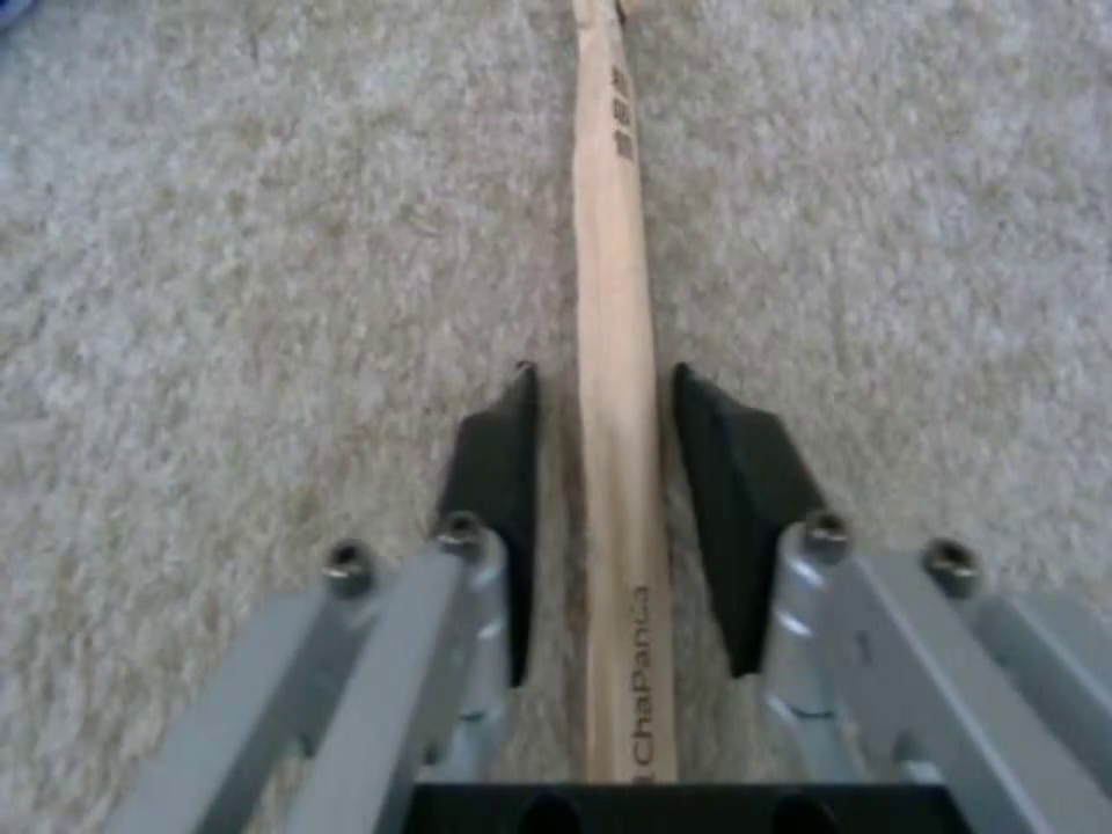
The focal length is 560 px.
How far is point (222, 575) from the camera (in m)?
0.12
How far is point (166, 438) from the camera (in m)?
0.13
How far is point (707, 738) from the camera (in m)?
0.11
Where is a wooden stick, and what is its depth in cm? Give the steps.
Location: (613, 383)
Edge pixels: (579, 392), (657, 389)
Size in pixels = √((657 − 579)² + (392 − 389)²) = 78 px
Physical size ≈ 1.6 cm
Depth = focal length × physical size / size in pixels = 560 × 1.6 / 78 = 11.5 cm
